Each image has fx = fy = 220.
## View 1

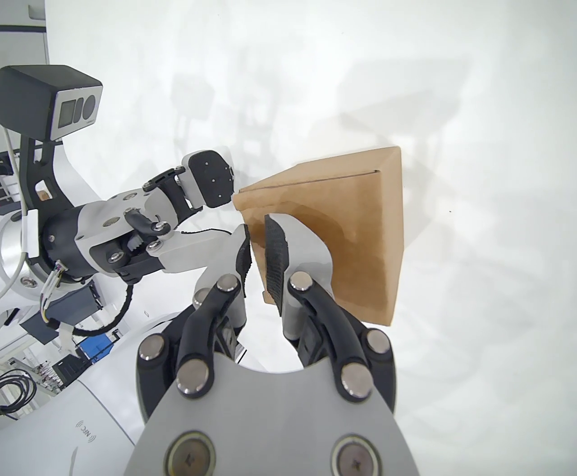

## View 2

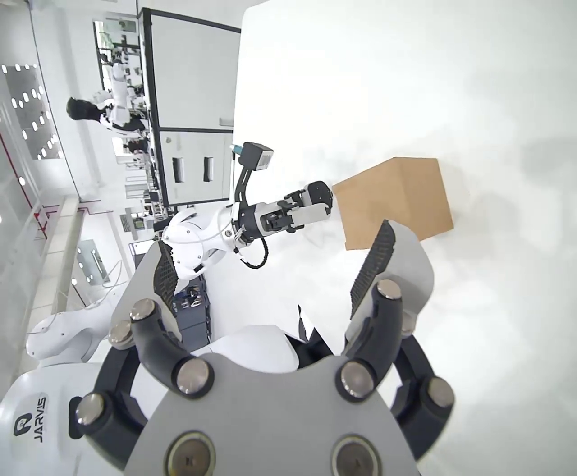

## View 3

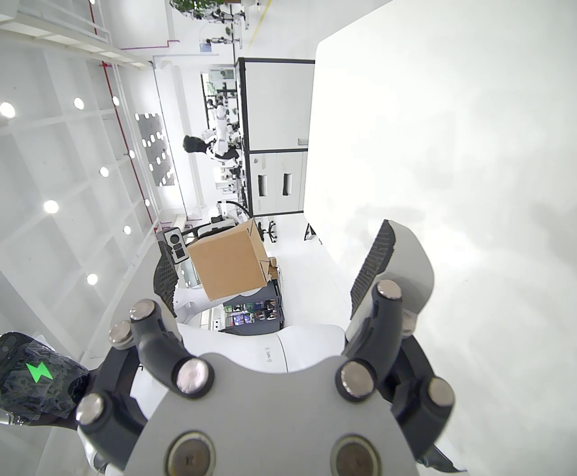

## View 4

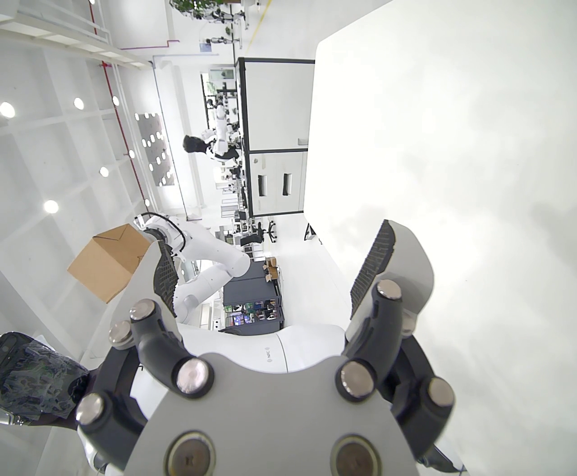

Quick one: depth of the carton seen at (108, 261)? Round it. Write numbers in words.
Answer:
thirty centimetres
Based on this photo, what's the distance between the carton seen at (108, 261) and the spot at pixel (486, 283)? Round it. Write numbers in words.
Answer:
fifty centimetres
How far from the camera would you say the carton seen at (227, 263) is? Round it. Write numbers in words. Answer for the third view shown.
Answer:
twenty-seven centimetres
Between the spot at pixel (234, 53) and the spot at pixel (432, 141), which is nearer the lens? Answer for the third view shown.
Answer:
the spot at pixel (432, 141)
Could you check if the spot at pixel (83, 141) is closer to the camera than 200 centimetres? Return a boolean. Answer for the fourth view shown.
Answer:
false
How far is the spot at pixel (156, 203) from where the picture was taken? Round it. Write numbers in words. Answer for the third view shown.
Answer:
six hundred ninety-two centimetres
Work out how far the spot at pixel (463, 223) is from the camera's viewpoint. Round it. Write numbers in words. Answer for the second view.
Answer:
twenty-two centimetres
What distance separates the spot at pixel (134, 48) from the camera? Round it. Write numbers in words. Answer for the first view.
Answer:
twenty-three centimetres
